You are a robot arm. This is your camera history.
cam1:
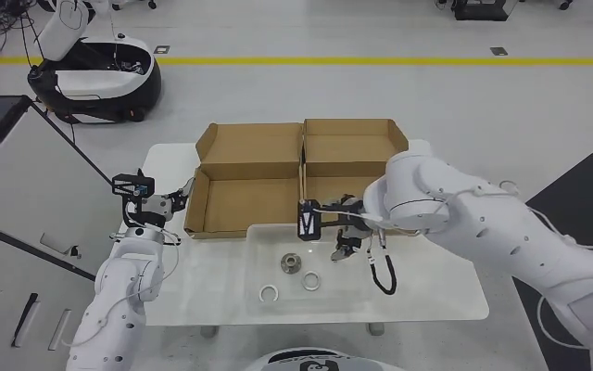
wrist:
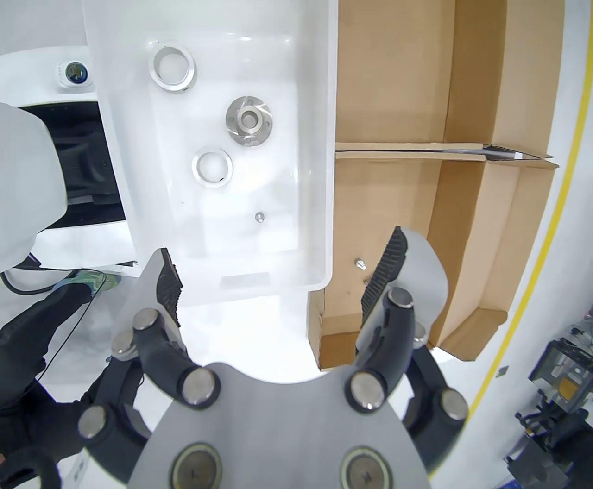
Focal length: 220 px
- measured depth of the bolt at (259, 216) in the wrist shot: 31.0 centimeters
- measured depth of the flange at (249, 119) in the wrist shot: 25.6 centimeters
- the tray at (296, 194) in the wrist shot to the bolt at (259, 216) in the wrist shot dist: 6.0 centimeters
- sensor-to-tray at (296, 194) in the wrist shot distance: 31.1 centimeters
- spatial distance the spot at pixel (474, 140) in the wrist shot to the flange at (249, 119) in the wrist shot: 29.9 centimeters
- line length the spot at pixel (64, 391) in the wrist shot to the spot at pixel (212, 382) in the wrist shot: 186.0 centimeters
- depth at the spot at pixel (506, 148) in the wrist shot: 27.4 centimeters
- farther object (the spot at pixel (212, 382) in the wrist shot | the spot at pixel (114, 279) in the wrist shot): the spot at pixel (114, 279) in the wrist shot
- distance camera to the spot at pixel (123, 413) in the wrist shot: 6.6 centimeters
